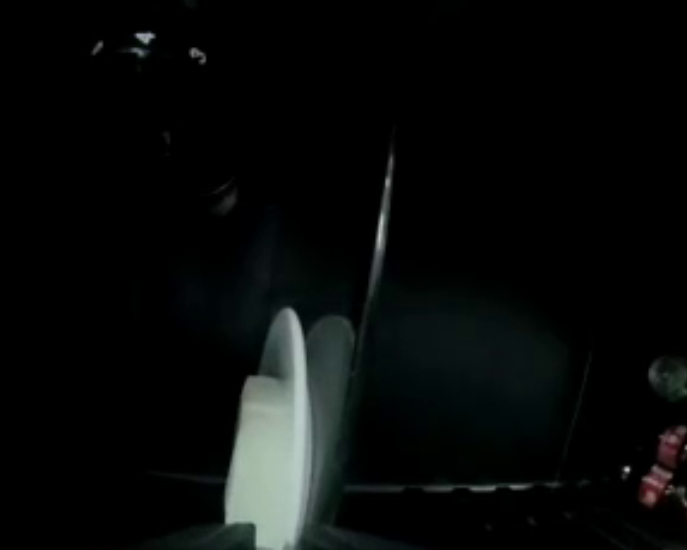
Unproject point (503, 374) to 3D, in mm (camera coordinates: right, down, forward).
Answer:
(187, 108, 397)

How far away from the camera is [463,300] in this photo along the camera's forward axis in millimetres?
387

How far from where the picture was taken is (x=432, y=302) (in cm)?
38.0

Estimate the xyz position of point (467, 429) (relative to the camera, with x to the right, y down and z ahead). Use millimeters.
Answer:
(148, 171, 386)

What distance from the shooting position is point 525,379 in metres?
0.403

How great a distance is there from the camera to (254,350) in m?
0.337

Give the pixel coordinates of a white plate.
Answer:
(276,455)

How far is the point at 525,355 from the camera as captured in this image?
0.403m

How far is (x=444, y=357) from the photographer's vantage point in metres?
0.381

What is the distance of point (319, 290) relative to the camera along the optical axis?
35.1 cm

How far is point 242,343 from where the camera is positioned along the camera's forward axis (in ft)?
1.099
